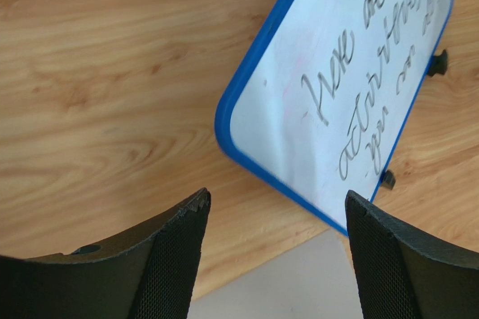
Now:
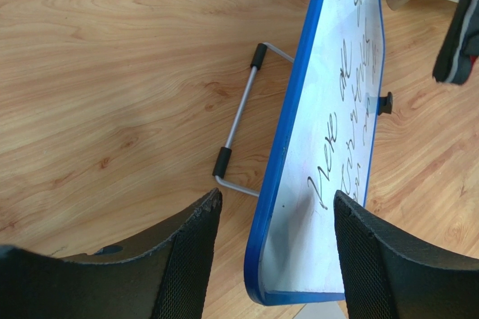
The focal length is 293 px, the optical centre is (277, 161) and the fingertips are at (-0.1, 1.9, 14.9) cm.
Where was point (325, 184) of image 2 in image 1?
[327, 99]
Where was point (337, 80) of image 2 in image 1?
[360, 2]
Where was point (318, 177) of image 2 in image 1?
[318, 85]
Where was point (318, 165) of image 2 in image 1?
[320, 72]
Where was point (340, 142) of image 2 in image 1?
[356, 68]
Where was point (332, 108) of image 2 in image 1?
[348, 26]
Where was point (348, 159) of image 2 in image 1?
[368, 94]
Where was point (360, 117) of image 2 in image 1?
[395, 61]
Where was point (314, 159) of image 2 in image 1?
[313, 62]
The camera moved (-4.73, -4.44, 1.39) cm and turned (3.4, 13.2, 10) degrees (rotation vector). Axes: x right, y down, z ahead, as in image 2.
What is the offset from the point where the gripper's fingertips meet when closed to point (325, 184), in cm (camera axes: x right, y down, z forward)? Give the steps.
Same point in image 1: (327, 99)
Lens distortion: small
With the camera's turn undone = (327, 99) rotated by (-3.4, -13.2, -10) degrees = (249, 116)
Shift in x = 249 − 325 = -76 px
Pixels from centre = 249 − 277 = -28 px
Depth = (focal length × move right − pixels from centre × move ahead) ÷ shift = (293 × (-4.73) − (-28) × 1.39) ÷ (-76) = (-1385.89 − (-38.92)) ÷ (-76) = -1346.97 ÷ (-76) = 17.7 cm
Right of the camera = (x − centre x) × depth ÷ focal length = (325 − 277) × 17.7 ÷ 293 = 2.9 cm
Down from the camera = (y − centre y) × depth ÷ focal length = (184 − 161) × 17.7 ÷ 293 = 1.4 cm
Offset = (right, down, depth) − fingertips = (2.9, 1.4, 17.7) − (-0.1, 1.9, 14.9) = (3.0, -0.5, 2.8) cm
If I closed now, would that point be between the fingertips? no
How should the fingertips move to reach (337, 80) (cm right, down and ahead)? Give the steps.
Same point in image 1: (360, 2)
Lens distortion: small
With the camera's turn undone = (360, 2) rotated by (-3.4, -13.2, -10) degrees = (264, 22)
Shift in x = 264 − 337 = -73 px
Pixels from centre = 264 − 277 = -13 px
Depth = (focal length × move right − pixels from centre × move ahead) ÷ shift = (293 × (-4.73) − (-13) × 1.39) ÷ (-73) = (-1385.89 − (-18.07)) ÷ (-73) = -1367.82 ÷ (-73) = 18.7 cm
Right of the camera = (x − centre x) × depth ÷ focal length = (337 − 277) × 18.7 ÷ 293 = 3.8 cm
Down from the camera = (y − centre y) × depth ÷ focal length = (80 − 161) × 18.7 ÷ 293 = -5.2 cm
Offset = (right, down, depth) − fingertips = (3.8, -5.2, 18.7) − (-0.1, 1.9, 14.9) = (3.9, -7.1, 3.8) cm
If I closed now, would that point be between the fingertips? no
